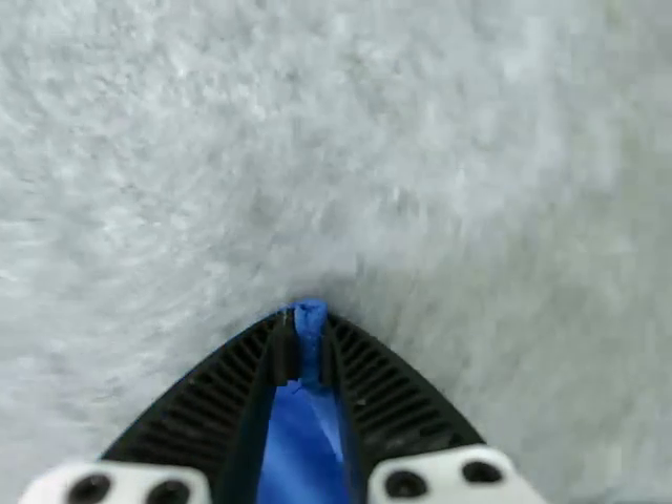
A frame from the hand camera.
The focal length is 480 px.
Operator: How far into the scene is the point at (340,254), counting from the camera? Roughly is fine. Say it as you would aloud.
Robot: Fourteen centimetres
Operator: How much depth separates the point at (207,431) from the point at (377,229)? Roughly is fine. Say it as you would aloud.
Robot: Five centimetres
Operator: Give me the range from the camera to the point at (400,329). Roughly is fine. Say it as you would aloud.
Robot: Fifteen centimetres
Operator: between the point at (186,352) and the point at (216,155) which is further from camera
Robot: The point at (186,352)
